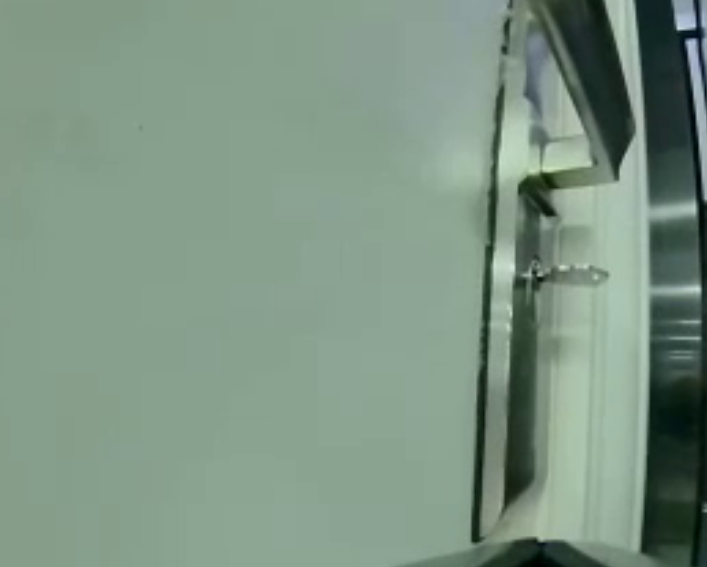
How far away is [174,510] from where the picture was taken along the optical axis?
0.090 m

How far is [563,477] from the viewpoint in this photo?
0.215 m

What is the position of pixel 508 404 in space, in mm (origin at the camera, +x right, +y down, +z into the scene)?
(71, 58, 184)

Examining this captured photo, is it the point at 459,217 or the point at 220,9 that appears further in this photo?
the point at 459,217

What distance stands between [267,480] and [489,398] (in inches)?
4.45

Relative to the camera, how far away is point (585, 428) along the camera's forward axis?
215 mm

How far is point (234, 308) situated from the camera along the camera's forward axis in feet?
0.355

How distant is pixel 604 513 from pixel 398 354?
0.207 metres

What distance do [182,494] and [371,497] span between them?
0.208ft

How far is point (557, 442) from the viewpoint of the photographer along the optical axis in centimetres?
22.0

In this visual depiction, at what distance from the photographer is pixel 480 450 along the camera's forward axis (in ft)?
0.585

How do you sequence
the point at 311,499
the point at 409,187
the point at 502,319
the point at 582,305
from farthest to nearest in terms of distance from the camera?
the point at 582,305 → the point at 502,319 → the point at 409,187 → the point at 311,499

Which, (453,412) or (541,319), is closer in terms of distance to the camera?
(453,412)

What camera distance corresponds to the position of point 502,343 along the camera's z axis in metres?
0.186

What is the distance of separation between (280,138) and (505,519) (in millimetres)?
196

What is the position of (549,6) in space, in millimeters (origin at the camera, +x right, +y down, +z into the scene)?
(54, -93, 112)

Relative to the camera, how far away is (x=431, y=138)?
0.170 m
